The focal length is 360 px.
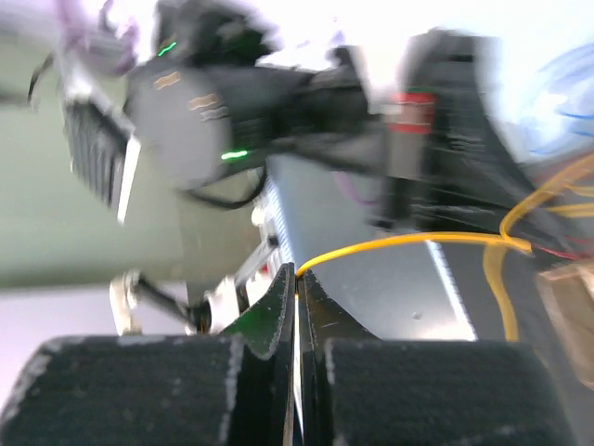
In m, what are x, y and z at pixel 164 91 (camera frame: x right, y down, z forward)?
(-0.063, -0.062, 0.167)

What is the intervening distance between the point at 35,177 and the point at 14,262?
458mm

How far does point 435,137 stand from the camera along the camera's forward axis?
0.176 meters

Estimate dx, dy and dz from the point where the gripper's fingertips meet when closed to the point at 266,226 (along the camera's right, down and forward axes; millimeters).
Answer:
(-81, -15, 720)

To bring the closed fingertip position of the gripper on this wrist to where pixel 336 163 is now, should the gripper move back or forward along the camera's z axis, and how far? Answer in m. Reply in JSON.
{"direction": "forward", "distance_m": 0.056}

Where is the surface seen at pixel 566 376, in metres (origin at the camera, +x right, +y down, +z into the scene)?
(0.231, 0.132, 0.312)

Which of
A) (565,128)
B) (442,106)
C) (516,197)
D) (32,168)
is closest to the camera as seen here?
(442,106)

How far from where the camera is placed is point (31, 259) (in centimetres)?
159.6

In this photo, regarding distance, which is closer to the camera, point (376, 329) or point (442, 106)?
point (442, 106)

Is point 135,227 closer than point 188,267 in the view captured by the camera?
Yes

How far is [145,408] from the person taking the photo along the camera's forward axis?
30mm

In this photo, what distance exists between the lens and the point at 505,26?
0.362 m

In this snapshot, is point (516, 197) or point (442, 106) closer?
point (442, 106)

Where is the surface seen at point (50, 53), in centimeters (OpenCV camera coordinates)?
(-40.2, -27.6, 57.6)

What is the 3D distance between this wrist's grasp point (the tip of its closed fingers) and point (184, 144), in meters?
0.079

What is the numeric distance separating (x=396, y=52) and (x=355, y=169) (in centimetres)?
6.8

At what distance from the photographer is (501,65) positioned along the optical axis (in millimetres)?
366

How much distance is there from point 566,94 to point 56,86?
746 millimetres

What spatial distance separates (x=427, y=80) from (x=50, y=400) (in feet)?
0.558

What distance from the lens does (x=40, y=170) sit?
1.384 metres

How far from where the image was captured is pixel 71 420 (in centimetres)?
2.9

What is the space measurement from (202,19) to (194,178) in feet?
0.386

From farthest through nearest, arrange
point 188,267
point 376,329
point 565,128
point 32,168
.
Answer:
point 188,267
point 32,168
point 376,329
point 565,128

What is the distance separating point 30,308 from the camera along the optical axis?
5.294 ft

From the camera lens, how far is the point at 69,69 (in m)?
0.583

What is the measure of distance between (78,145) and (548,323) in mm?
814

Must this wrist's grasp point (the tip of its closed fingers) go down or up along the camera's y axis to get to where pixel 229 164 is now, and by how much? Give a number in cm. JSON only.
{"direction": "up", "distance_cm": 4.5}
